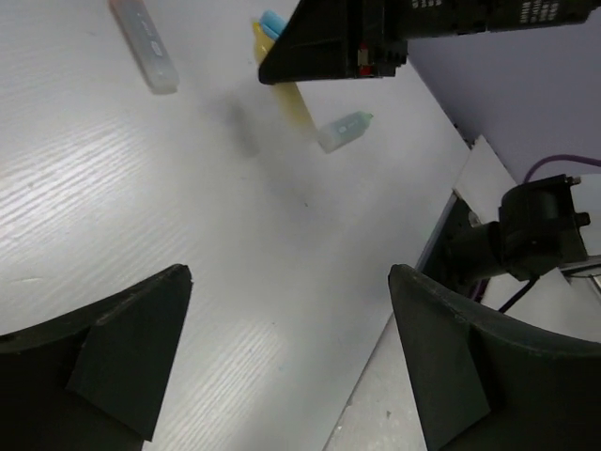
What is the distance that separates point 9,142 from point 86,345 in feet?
0.669

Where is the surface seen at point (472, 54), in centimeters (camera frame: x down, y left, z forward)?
(-28.1, -27.1, 58.1)

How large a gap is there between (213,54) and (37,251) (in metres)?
0.228

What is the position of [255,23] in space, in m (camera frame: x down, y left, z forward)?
(-0.218, 0.050, 0.385)

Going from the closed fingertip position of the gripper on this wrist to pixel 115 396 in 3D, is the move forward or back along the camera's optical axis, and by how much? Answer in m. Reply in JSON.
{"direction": "back", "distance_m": 0.057}

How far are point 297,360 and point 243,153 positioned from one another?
18.0cm

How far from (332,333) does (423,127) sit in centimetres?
35.5

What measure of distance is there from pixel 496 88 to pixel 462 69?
63 millimetres

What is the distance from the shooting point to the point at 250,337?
0.273 metres

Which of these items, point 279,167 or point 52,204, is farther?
point 279,167

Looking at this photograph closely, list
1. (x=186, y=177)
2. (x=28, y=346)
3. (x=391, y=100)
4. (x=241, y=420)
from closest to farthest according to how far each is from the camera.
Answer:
1. (x=28, y=346)
2. (x=241, y=420)
3. (x=186, y=177)
4. (x=391, y=100)

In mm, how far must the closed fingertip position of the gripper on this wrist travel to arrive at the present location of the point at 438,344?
68

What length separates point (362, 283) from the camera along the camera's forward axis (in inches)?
14.21

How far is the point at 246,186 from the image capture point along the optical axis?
314 millimetres

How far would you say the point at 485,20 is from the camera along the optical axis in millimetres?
204

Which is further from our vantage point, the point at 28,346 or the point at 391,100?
the point at 391,100

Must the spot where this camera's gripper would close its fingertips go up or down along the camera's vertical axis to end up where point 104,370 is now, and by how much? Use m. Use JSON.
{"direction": "down", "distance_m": 0.018}

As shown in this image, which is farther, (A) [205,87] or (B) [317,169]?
(B) [317,169]

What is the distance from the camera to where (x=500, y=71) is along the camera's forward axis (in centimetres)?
57.7

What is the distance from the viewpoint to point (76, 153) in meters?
0.239

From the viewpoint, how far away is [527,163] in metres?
0.636

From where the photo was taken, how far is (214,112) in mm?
317

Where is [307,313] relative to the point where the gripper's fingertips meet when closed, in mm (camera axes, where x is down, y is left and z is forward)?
(53, -9, 161)

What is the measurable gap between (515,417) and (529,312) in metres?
0.582

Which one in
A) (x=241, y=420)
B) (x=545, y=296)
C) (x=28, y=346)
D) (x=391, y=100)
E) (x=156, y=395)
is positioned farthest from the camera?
(x=545, y=296)

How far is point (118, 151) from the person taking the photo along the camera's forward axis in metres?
0.257

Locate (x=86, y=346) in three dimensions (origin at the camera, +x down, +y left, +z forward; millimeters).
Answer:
(26, 48, 81)
